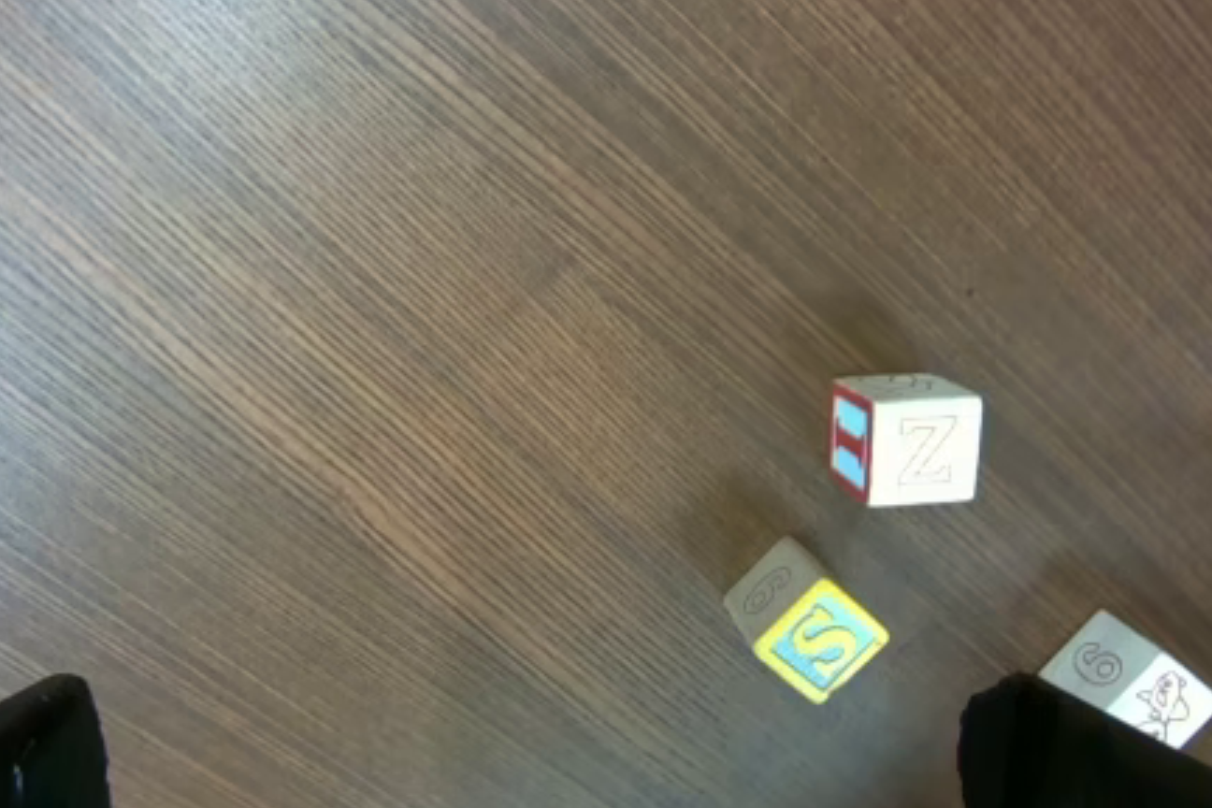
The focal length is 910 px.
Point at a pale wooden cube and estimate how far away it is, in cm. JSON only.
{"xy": [904, 439], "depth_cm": 24.3}
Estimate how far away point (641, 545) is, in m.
0.276
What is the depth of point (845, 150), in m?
0.254
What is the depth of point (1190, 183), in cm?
26.5
